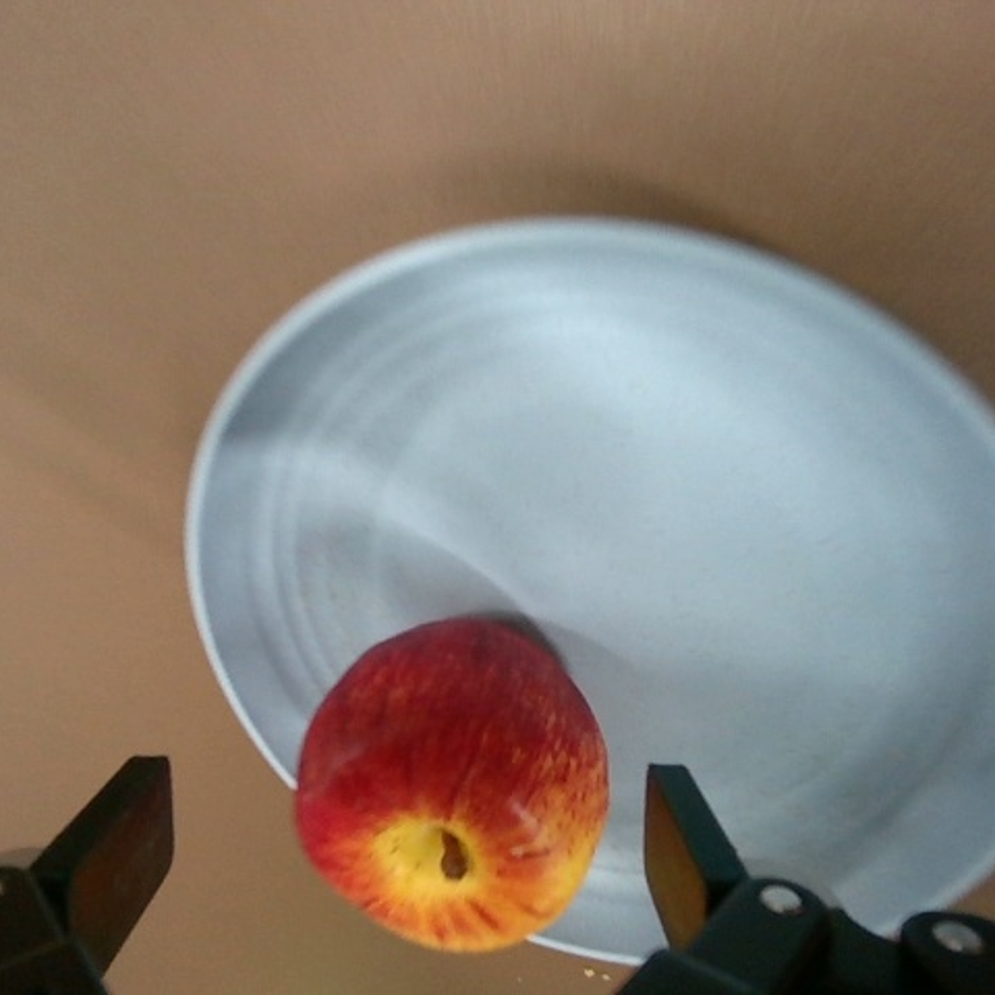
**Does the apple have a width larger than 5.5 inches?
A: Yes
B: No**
B

